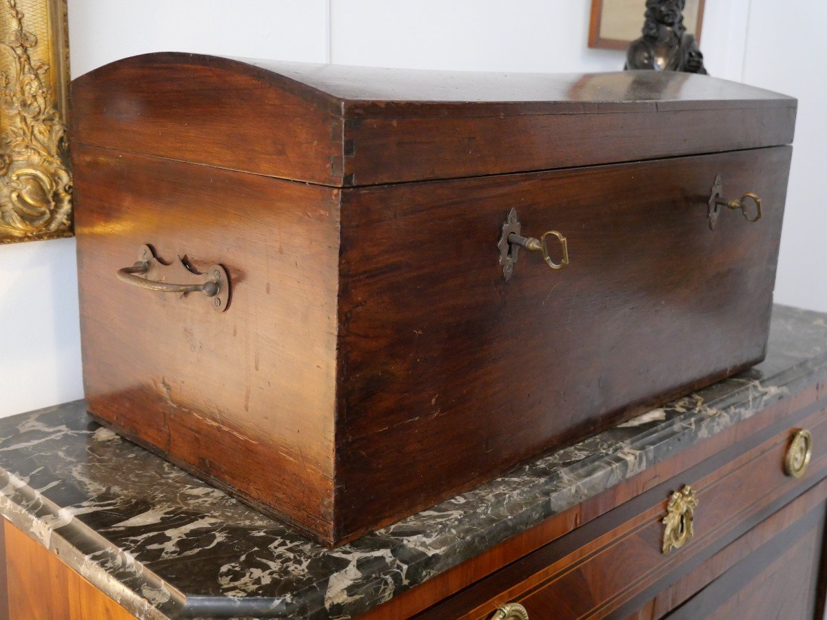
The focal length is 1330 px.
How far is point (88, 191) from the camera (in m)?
1.374
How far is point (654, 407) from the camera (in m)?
1.518
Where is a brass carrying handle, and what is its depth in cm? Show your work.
Pixel: (174, 273)
Edges: (119, 269), (229, 290)
Span in pixels = √((229 − 119)² + (290 − 269)²) = 112 px
Real span ≈ 10.5 cm
Distance from the camera = focal length × real span / span in pixels = 1330 × 10.5 / 112 = 124.7 cm
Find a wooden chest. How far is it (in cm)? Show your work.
Pixel: (410, 267)
Edges: (83, 297), (777, 232)
Span in pixels = √((777 − 83)² + (297 − 232)²) = 697 px
Real span ≈ 65.8 cm
Distance from the camera = focal length × real span / span in pixels = 1330 × 65.8 / 697 = 125.6 cm
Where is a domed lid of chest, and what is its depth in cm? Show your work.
Pixel: (409, 117)
Edges: (77, 112), (791, 122)
Span in pixels = √((791 − 77)² + (122 − 112)²) = 714 px
Real span ≈ 65.9 cm
Distance from the camera = focal length × real span / span in pixels = 1330 × 65.9 / 714 = 122.8 cm
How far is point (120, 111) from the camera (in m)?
1.302
